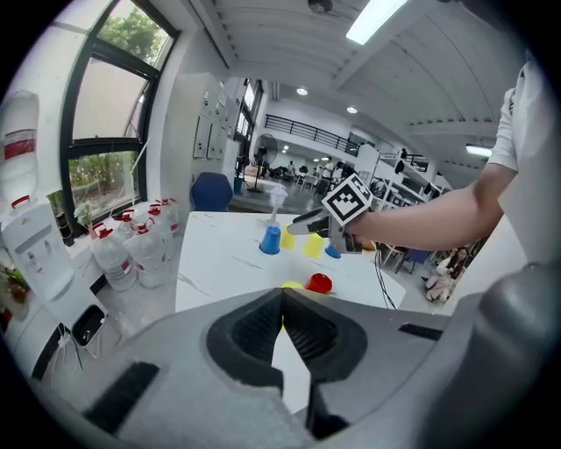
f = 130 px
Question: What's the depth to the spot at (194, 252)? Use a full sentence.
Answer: The range from the camera to the spot at (194, 252) is 13.5 inches.

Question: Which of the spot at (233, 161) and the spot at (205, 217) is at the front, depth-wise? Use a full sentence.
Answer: Of the spot at (233, 161) and the spot at (205, 217), the lower depth value goes to the spot at (205, 217).

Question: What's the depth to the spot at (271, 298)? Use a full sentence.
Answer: The z-distance from the camera to the spot at (271, 298) is 3.5 inches.

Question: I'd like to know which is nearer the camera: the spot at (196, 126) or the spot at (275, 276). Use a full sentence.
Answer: In this photo, of the spot at (196, 126) and the spot at (275, 276), the one closer to the camera is the spot at (275, 276).

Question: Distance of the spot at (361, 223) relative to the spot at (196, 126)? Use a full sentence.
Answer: The real-world distance between the spot at (196, 126) and the spot at (361, 223) is approximately 61.0 inches.

